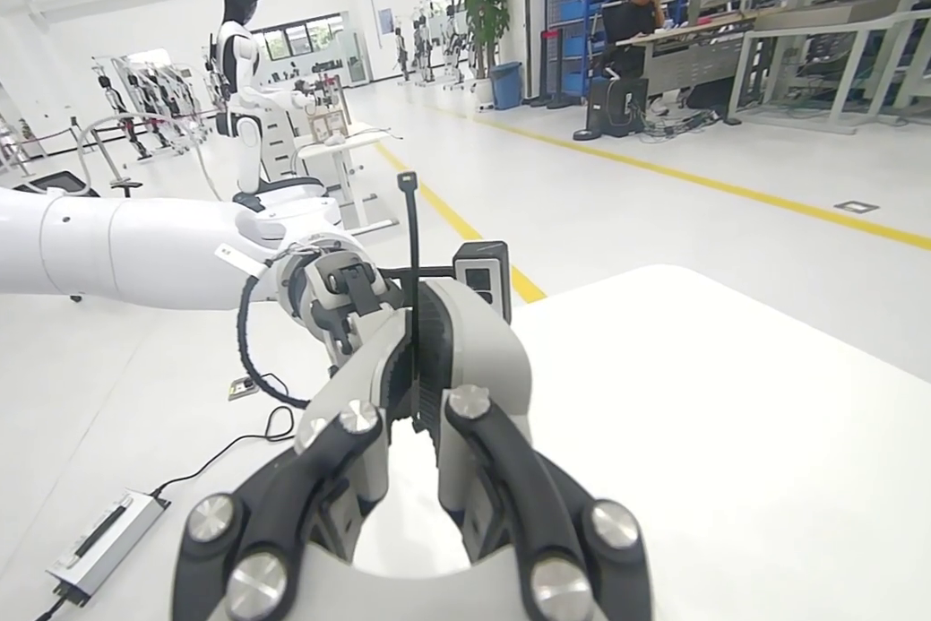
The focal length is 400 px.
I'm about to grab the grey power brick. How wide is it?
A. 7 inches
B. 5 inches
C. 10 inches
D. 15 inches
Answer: B.
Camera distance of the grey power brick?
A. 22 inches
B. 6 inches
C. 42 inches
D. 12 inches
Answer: C.
